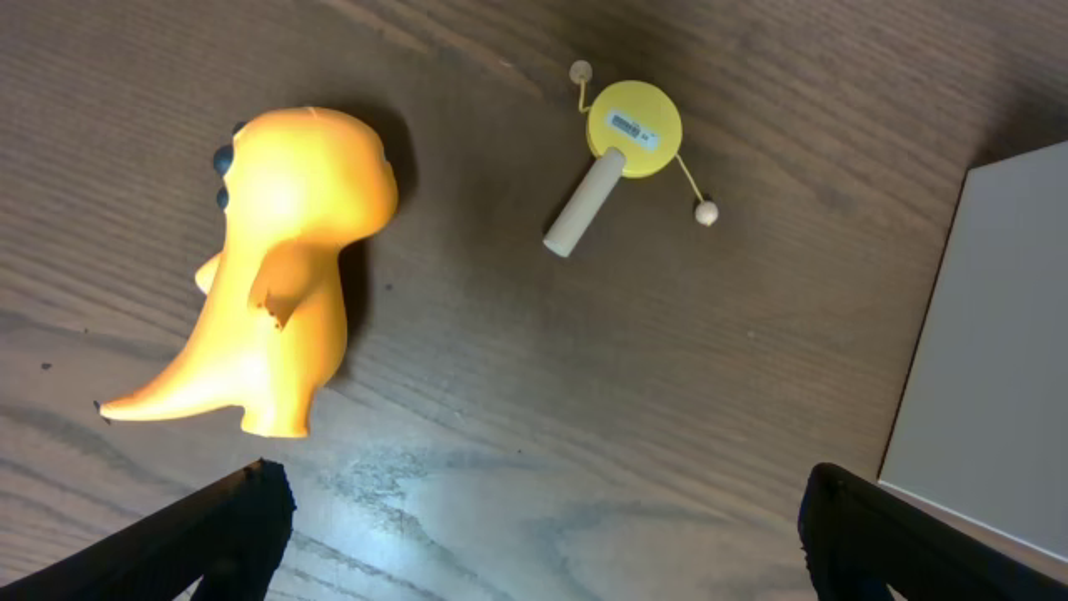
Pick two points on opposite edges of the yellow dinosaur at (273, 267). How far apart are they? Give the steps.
Actual span ≈ 13.0 cm
Opposite edges: (209, 409), (344, 115)
Span in pixels = √((344 − 209)² + (409 − 115)²) = 324 px
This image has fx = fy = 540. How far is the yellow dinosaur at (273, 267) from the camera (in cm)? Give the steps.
Depth = focal length × actual span / span in pixels = 540 × 13.0 / 324 = 21.7 cm
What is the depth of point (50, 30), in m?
0.261
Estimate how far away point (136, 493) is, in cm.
25.9
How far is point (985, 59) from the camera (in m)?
0.311
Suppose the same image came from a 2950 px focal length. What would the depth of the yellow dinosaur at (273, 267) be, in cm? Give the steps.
Depth = focal length × actual span / span in pixels = 2950 × 13.0 / 324 = 118.4 cm
